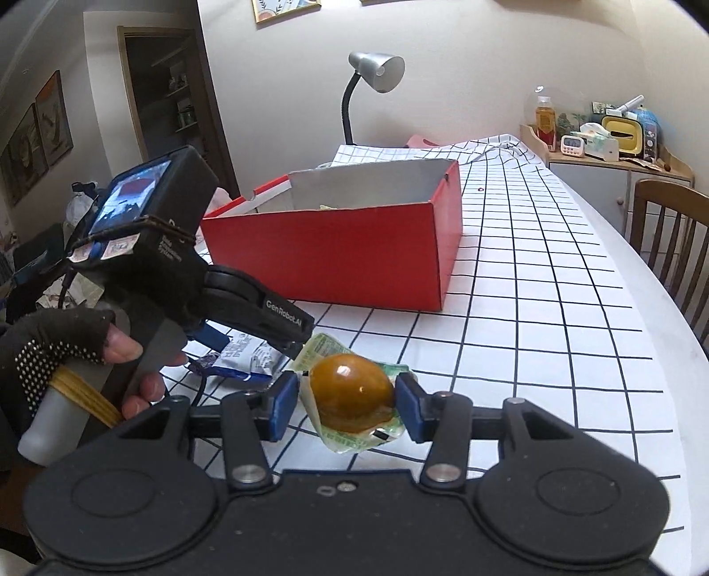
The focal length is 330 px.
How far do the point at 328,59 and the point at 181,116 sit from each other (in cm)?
249.8

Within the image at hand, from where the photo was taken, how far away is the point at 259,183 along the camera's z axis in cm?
141.1

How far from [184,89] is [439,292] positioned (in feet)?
11.296

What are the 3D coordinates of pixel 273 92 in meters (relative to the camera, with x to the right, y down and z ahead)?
(-0.314, -0.872, 1.154)

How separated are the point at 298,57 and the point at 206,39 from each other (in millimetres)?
509

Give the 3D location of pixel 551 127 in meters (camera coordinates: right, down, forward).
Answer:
(0.632, -0.541, 0.778)

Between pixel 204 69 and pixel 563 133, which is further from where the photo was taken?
pixel 204 69

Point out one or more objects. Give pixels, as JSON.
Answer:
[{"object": "clear-green vacuum pack", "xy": [352, 392]}]

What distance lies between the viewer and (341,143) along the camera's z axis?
1211 millimetres

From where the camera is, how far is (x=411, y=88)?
3.353ft

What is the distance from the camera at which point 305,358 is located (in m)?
0.150

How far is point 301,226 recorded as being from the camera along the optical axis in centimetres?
30.1

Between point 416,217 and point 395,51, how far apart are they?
1.109 meters

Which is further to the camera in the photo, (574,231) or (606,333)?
(574,231)

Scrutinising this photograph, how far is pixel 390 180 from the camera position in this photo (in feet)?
1.488

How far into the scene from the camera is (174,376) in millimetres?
289

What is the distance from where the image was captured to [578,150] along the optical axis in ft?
2.391

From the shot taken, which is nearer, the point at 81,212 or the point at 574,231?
the point at 574,231
